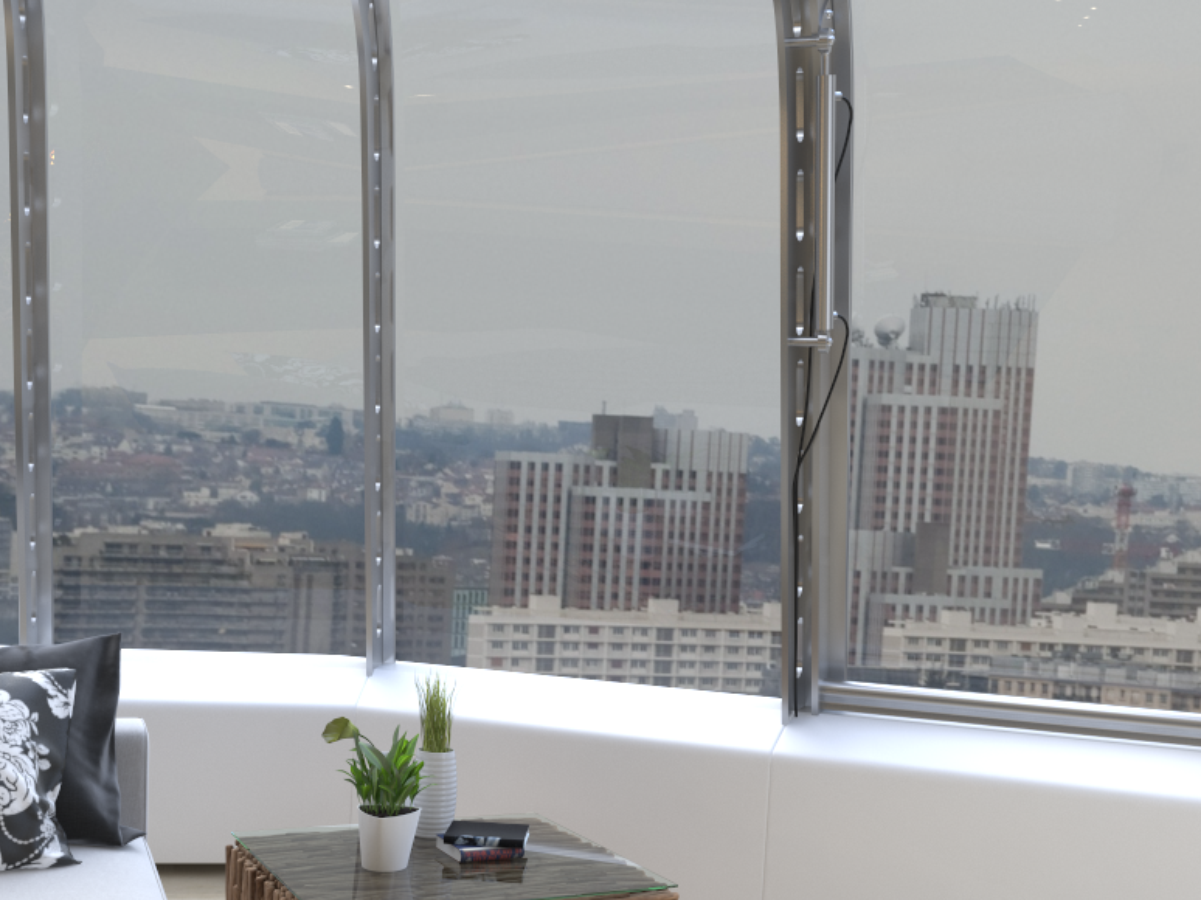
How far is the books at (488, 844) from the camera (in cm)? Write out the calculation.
Edges: (437, 840), (525, 843)
Actual size ≈ 24.4 cm
Apparent size = sqrt((525 - 437)^2 + (843 - 840)^2) = 88 px
Focal length ≈ 1380 px
Distance from the camera = focal length * actual size / apparent size = 1380 * 24.4 / 88 = 382.6 cm
